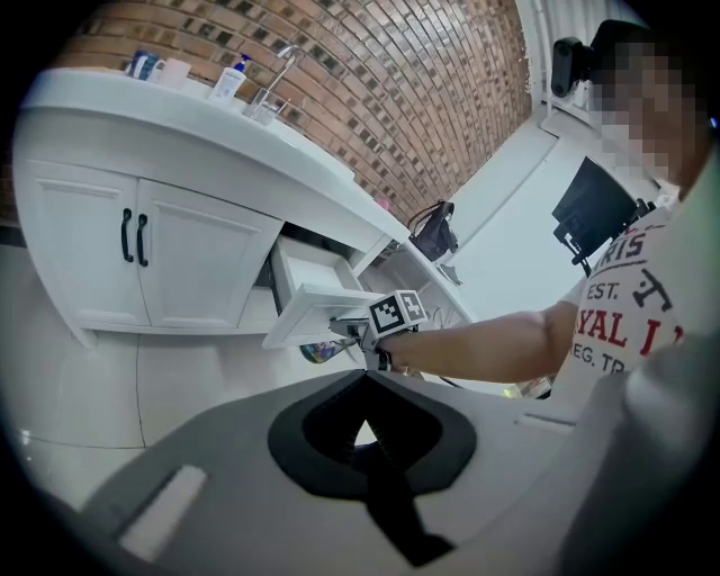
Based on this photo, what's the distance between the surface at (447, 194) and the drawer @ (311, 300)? about 155.9 cm
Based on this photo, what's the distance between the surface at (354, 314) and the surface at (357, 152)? about 82.2 cm
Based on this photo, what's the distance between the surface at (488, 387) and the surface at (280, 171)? about 168.7 cm
